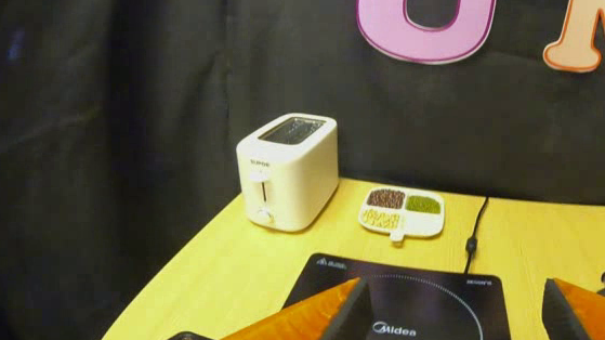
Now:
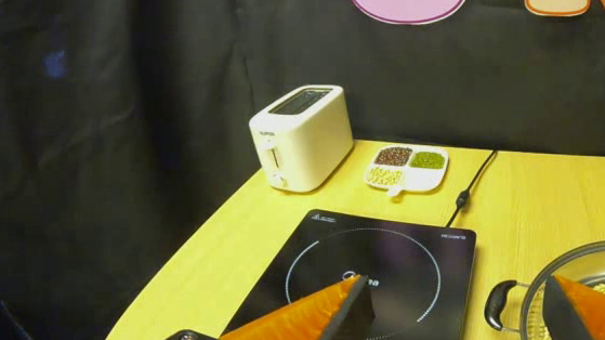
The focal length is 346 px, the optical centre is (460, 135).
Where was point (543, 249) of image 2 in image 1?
hidden
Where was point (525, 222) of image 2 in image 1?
[533, 267]
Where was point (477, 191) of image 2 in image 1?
[481, 237]
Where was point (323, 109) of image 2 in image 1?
[320, 142]
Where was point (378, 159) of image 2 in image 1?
[370, 201]
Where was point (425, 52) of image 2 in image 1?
[430, 92]
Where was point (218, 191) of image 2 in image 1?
[175, 222]
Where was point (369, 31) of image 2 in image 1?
[371, 63]
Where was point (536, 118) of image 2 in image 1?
[530, 166]
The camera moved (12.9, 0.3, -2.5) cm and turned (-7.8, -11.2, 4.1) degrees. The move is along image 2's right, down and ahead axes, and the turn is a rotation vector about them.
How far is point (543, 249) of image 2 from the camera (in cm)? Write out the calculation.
In image 1: hidden, so can't triangulate
Depth ~ 48.5 cm
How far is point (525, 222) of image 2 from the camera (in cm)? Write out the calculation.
In image 1: (533, 267)
Lens distortion: too large to triangulate
Depth ~ 54.5 cm
